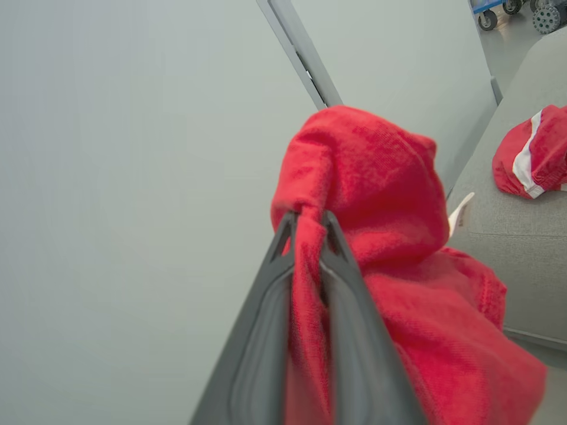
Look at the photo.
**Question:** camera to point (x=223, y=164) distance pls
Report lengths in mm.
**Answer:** 516 mm

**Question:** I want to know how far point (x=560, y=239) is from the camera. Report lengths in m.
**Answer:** 0.361 m

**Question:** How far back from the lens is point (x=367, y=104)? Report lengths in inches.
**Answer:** 28.5 in

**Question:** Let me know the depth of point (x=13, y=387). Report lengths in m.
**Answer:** 0.358 m

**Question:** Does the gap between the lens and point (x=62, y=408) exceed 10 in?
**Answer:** Yes

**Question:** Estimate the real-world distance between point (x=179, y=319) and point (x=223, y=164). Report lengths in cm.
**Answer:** 26.6 cm

